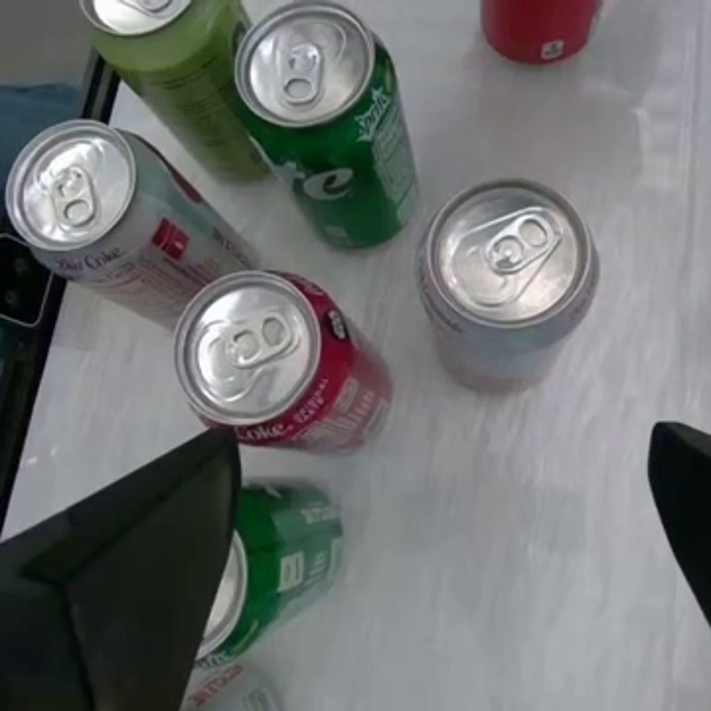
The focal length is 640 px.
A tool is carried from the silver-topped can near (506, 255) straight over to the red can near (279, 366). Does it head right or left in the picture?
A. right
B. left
B. left

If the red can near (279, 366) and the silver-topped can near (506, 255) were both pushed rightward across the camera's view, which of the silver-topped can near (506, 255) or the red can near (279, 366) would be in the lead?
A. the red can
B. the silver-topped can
B. the silver-topped can

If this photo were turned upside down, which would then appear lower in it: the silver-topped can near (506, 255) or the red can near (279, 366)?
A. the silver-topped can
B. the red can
A. the silver-topped can

